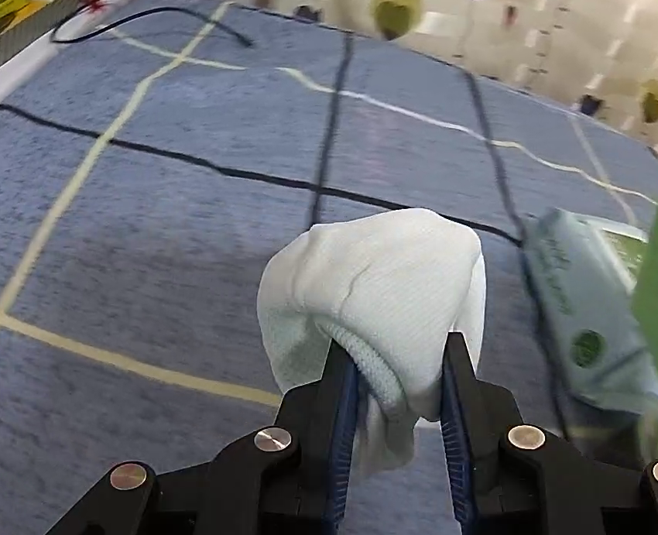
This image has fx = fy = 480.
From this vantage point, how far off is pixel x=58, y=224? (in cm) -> 22.4
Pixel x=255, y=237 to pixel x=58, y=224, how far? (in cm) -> 11.0
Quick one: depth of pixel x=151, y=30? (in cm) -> 37.5
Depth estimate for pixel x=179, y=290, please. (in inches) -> 8.8
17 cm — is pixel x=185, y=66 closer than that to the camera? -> No.
